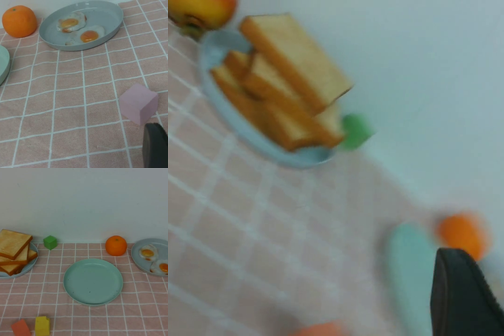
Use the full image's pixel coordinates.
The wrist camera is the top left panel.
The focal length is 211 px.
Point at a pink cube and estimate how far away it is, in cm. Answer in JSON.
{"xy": [139, 103], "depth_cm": 24.9}
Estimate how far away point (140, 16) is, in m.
0.466
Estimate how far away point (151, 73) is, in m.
0.334
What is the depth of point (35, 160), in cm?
26.5
